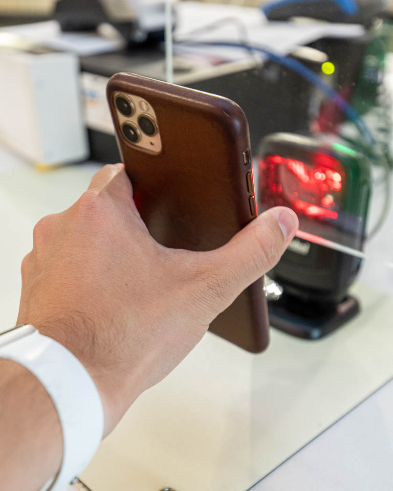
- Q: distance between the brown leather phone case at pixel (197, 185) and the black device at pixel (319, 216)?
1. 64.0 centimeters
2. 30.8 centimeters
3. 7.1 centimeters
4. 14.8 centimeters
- 4. 14.8 centimeters
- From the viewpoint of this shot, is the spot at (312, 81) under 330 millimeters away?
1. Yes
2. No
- 2. No
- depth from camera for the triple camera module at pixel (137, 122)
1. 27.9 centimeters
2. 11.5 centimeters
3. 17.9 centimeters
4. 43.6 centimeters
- 4. 43.6 centimeters
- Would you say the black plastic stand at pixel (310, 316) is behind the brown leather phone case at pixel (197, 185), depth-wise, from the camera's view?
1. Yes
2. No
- 1. Yes
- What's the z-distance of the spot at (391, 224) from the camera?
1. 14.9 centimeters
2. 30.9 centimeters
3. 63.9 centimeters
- 3. 63.9 centimeters
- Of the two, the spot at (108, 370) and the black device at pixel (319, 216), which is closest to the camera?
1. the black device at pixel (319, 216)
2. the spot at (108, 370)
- 2. the spot at (108, 370)
